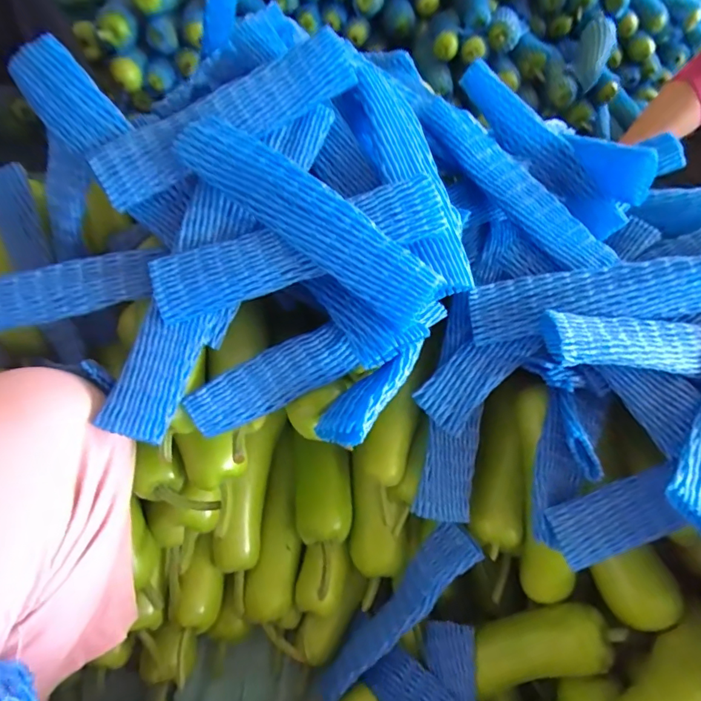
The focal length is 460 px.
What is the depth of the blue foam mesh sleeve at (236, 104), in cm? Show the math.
Edge pixels: (102, 186), (354, 50)
Physical size ≈ 25.8 cm
Apparent size = sqrt((354 - 102)^2 + (186 - 50)^2) = 286 px
Depth = focal length * physical size / apparent size = 460 * 25.8 / 286 = 41.5 cm
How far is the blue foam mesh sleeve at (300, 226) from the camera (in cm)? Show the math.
Edge pixels: (192, 126), (425, 306)
Physical size ≈ 23.8 cm
Apparent size = sqrt((425 - 192)^2 + (306 - 126)^2) = 294 px
Depth = focal length * physical size / apparent size = 460 * 23.8 / 294 = 37.2 cm
